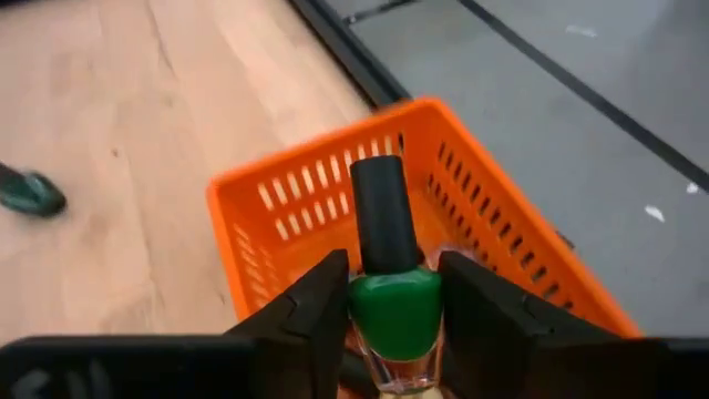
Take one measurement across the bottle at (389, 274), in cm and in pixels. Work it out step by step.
Real size ≈ 1.9 cm
Edge pixels: (360, 274), (438, 274)
Apparent size = 438 - 360 = 78 px
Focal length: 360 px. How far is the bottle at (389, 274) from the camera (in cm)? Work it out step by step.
Depth = focal length · real size / apparent size = 360 · 1.9 / 78 = 8.8 cm
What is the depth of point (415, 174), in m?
0.192
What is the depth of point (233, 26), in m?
0.317
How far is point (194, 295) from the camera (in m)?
0.182
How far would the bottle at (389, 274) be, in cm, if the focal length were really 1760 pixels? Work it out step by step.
Depth = focal length · real size / apparent size = 1760 · 1.9 / 78 = 42.9 cm
